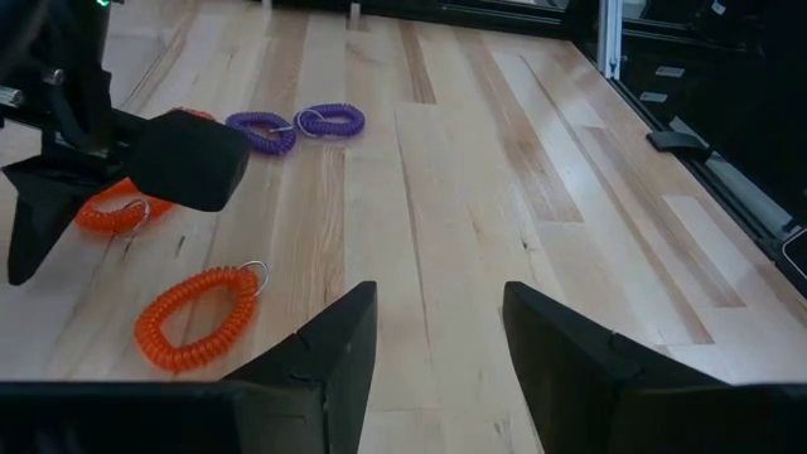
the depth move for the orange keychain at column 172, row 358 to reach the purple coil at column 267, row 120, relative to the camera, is farther
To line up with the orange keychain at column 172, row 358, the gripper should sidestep left.
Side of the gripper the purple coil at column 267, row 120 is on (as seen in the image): left
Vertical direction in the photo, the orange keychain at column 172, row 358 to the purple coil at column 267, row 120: up.
